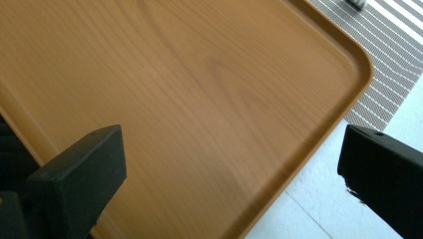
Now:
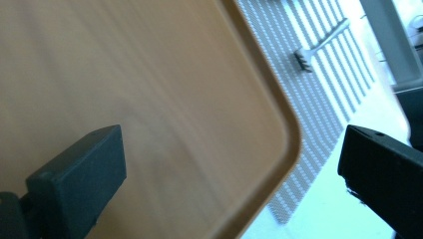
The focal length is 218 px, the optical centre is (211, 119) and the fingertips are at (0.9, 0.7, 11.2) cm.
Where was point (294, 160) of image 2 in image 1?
[366, 82]
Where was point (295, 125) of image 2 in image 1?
[364, 56]
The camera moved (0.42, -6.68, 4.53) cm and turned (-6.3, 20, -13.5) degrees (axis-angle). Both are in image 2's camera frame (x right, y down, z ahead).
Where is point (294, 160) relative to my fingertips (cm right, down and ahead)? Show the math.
In image 1: (366, 82)
Lens distortion: small
Without the rotation = (366, 82) rotated by (6.3, -20, 13.5) degrees = (279, 89)
Disparity in y = 89 - 160 = -71 px
Pixels from centre = 89 - 119 = -30 px
Depth = (focal length · move down - pixels from centre · move ahead) / disparity = (218 · (-6.68) - (-30) · 4.53) / (-71) = (-1456.24 - (-135.9)) / (-71) = -1320.34 / (-71) = 18.6 cm
Right of the camera ≈ 7.2 cm
Down from the camera ≈ 3.6 cm
Offset = (right, down, depth) - fingertips = (7.2, 3.6, 18.6) - (0.9, 0.7, 11.2) = (6.3, 2.9, 7.4) cm
Between the fingers? no
